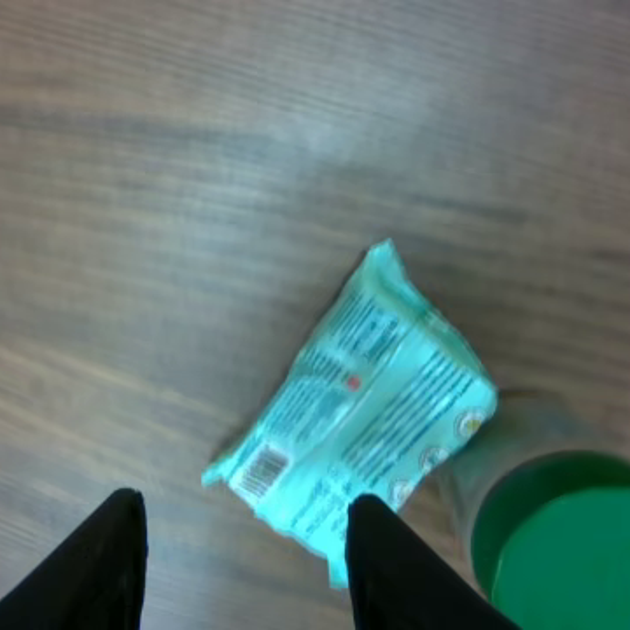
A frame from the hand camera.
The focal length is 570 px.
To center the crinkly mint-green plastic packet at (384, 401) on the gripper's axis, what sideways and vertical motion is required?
Right 0.050 m, down 0.050 m

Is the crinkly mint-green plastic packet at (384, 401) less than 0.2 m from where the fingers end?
Yes

